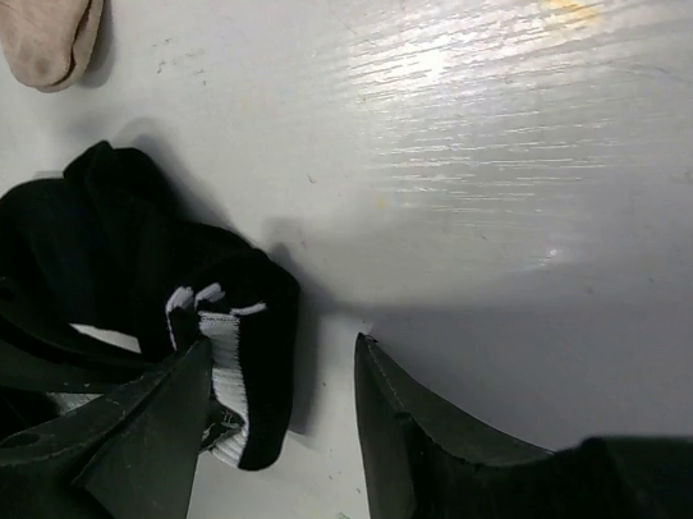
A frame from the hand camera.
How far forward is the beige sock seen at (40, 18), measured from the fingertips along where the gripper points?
12.2 centimeters in the pointing direction.
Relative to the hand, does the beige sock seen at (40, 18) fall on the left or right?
It's left for the beige sock seen at (40, 18).
